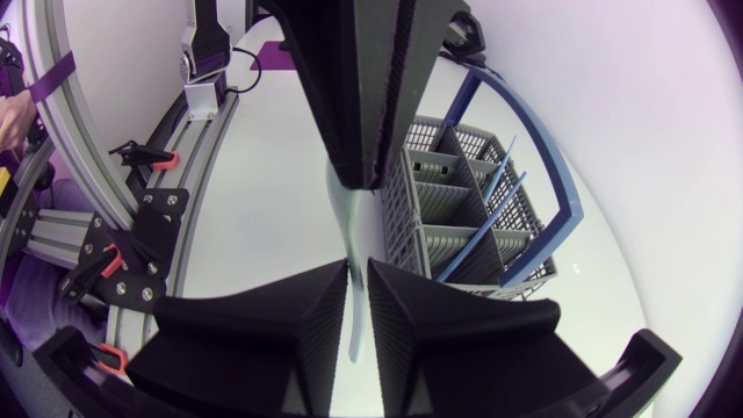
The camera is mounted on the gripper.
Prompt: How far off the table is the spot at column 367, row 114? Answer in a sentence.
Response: It's 24.9 cm up.

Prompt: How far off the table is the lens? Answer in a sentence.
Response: It's 28.5 cm up.

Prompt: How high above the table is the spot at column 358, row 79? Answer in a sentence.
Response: Its height is 25.7 cm.

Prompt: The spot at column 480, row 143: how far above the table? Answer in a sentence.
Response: Its height is 9.9 cm.

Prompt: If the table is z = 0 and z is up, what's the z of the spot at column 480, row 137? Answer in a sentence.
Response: It's 10.8 cm up.

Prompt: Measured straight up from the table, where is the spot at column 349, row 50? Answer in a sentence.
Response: It's 26.3 cm up.

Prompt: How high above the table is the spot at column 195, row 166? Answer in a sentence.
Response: Its height is 3.8 cm.

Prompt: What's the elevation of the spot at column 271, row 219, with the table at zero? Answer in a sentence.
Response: Its height is 0.0 cm.

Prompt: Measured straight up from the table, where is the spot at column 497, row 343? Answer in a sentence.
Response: Its height is 24.5 cm.

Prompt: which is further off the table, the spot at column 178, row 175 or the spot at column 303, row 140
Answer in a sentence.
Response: The spot at column 178, row 175 is higher.

